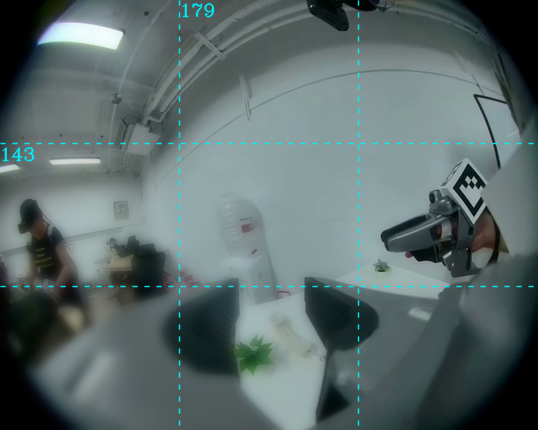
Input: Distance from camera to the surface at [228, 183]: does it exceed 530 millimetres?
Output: Yes
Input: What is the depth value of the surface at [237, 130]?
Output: 1046 millimetres
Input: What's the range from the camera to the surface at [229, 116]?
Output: 1074 millimetres
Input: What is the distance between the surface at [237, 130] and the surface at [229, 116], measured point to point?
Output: 249 millimetres
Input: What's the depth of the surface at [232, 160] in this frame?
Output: 1108 millimetres
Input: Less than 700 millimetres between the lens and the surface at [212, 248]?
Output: No
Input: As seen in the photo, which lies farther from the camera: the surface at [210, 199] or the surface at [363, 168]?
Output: The surface at [210, 199]
